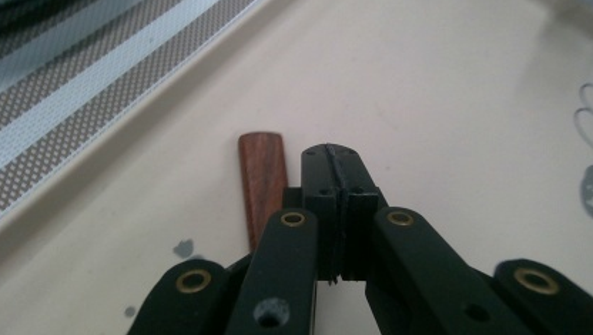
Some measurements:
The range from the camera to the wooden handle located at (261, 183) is 11.2 cm.
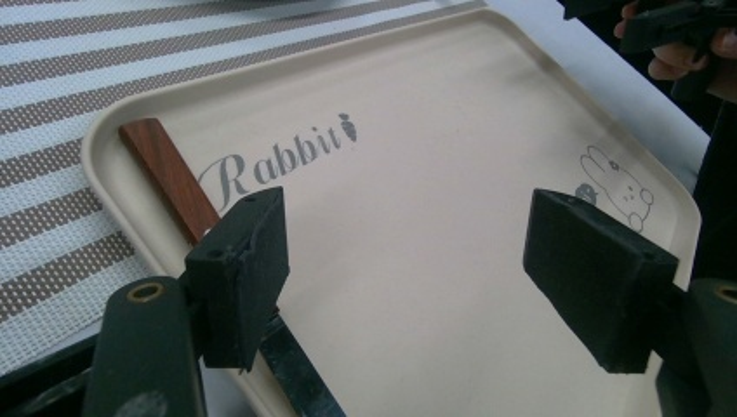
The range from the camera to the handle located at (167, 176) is 14.6 cm.
